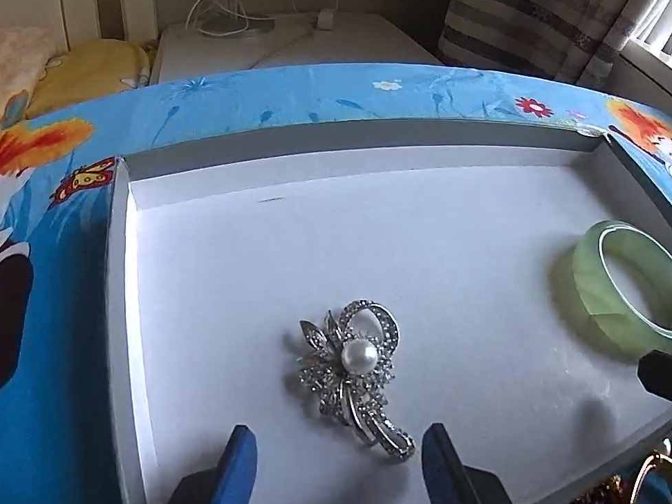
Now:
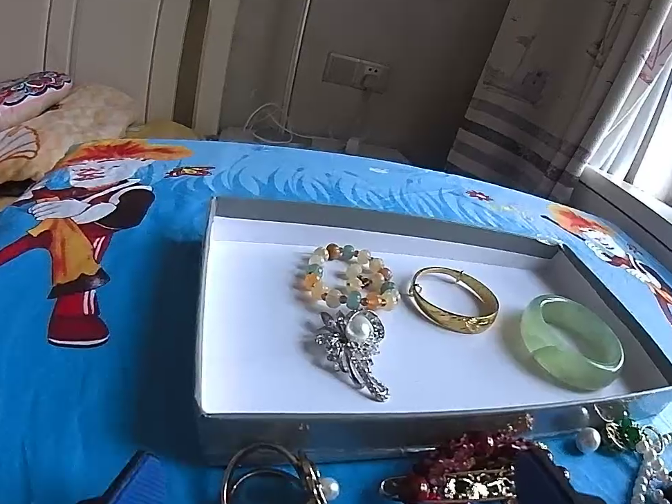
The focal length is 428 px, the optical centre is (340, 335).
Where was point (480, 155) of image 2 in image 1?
[487, 18]
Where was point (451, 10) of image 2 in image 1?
out of view
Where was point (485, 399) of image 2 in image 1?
out of view
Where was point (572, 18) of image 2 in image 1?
out of view
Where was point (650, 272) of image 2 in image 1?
out of view
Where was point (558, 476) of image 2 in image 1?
on the gripper
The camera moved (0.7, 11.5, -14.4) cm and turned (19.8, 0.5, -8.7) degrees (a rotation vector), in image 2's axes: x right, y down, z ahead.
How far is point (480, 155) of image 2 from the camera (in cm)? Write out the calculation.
Same point in image 1: (487, 18)
Lens distortion: too large to triangulate
Estimated depth: about 90.0 cm
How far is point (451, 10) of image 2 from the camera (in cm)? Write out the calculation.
Same point in image 1: out of view, so can't triangulate
Estimated depth: about 90.2 cm
